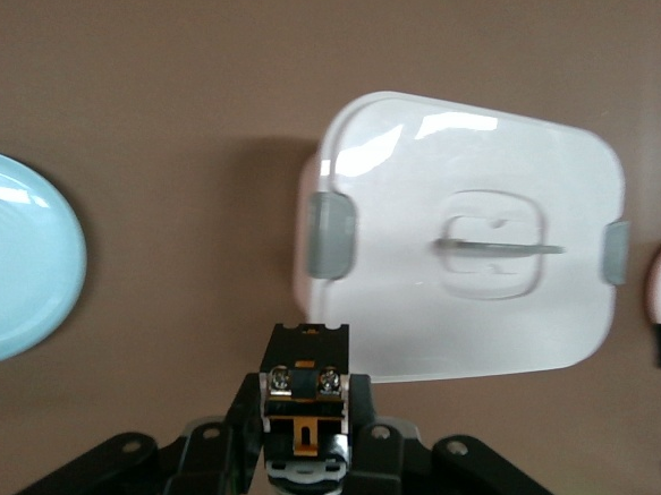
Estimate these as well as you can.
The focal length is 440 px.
Camera-to-point at <420, 400> range in cm? Digits only.
Answer:
55.3
Does the point at <472, 329> lie farther from the camera than the point at <282, 136>?
Answer:
No
Camera distance of the point at <159, 30> in cm? Digits only.
Answer:
42.2
